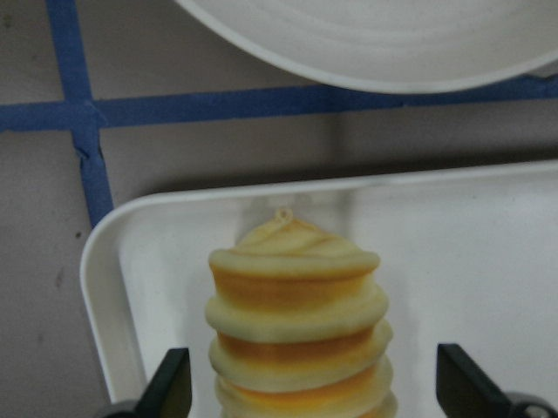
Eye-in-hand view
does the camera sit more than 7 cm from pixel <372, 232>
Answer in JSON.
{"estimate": true}

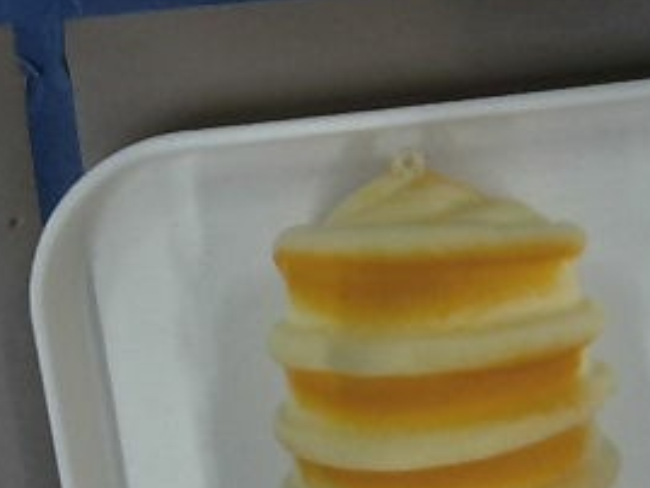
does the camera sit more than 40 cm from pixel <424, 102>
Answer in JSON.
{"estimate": false}

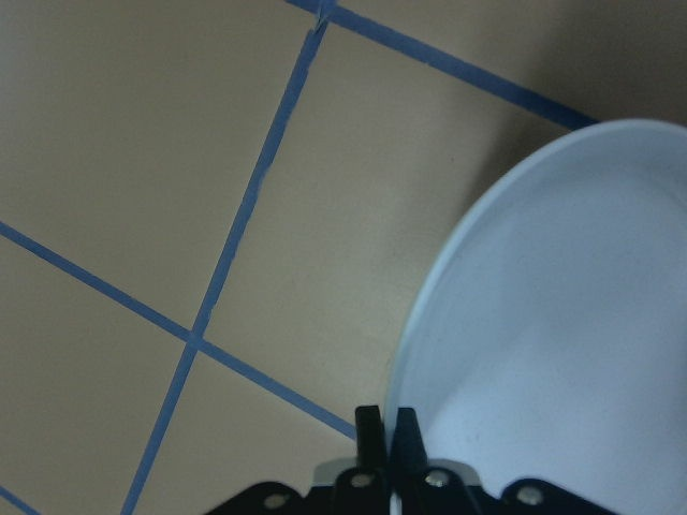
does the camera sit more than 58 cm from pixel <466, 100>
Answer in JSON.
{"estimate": false}

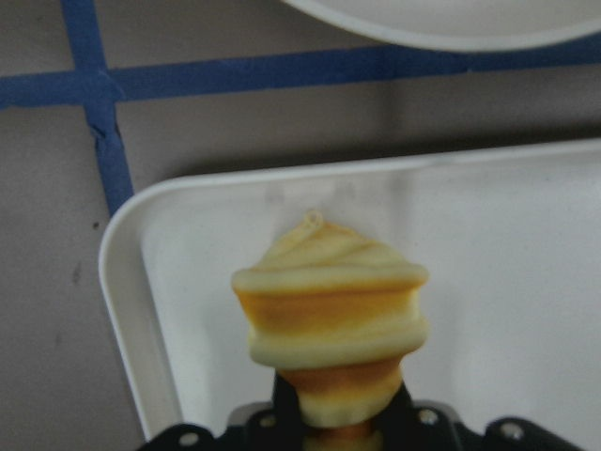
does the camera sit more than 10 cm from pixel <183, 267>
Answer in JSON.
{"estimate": true}

